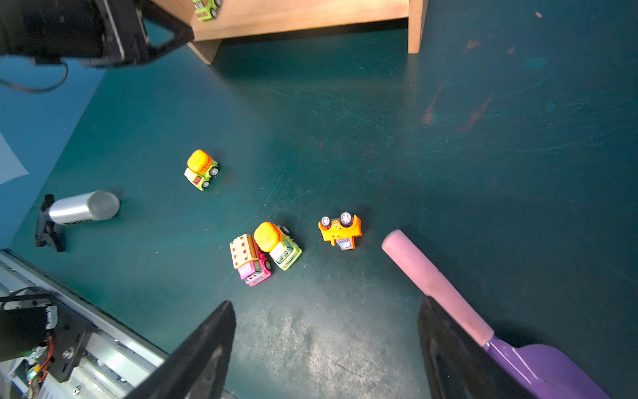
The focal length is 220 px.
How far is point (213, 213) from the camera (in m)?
0.329
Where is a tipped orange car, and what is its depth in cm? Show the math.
Position in the image: (340, 229)
Endpoints: (322, 234), (361, 229)
Span in pixels = sqrt((361 - 322)**2 + (234 - 229)**2) = 39 px
True span ~ 4.2 cm
Depth = focal length * true span / span in pixels = 220 * 4.2 / 39 = 23.7 cm
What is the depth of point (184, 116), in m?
0.426
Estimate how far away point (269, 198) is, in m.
0.306
